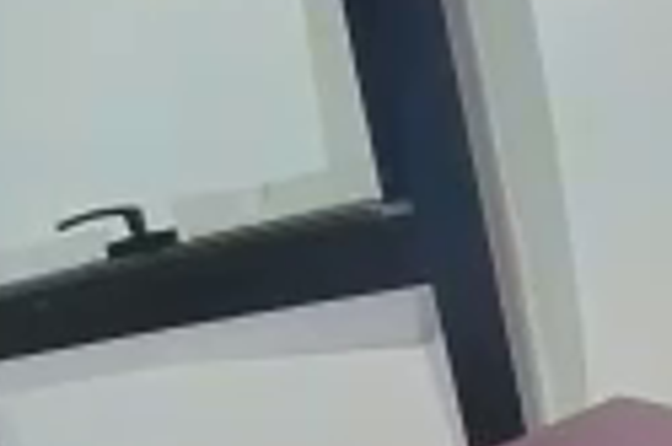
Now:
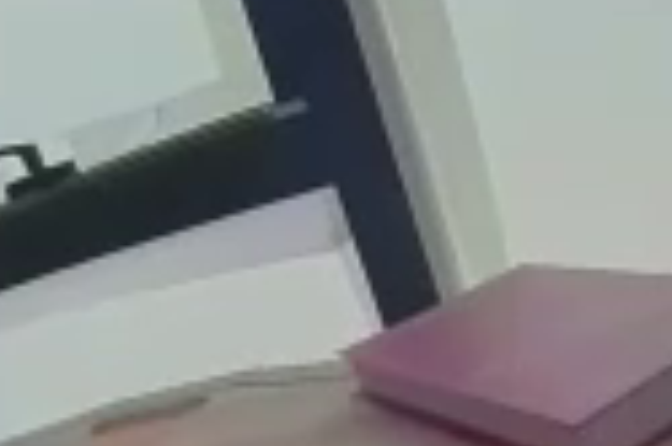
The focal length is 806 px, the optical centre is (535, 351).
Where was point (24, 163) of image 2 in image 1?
[127, 225]
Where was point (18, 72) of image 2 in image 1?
[129, 136]
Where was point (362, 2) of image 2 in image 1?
[476, 115]
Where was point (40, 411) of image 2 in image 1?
out of view
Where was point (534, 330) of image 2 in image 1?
out of view
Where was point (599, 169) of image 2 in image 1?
out of view
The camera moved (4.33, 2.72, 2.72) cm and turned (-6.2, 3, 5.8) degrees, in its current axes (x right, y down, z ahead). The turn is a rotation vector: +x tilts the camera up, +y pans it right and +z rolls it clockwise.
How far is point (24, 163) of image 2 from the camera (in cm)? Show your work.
Same point in image 1: (127, 225)
Lens distortion: too large to triangulate
Depth by eye ≈ 96.4 cm
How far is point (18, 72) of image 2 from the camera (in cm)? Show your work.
Same point in image 1: (129, 136)
Lens distortion: too large to triangulate
Depth by eye ≈ 93.8 cm
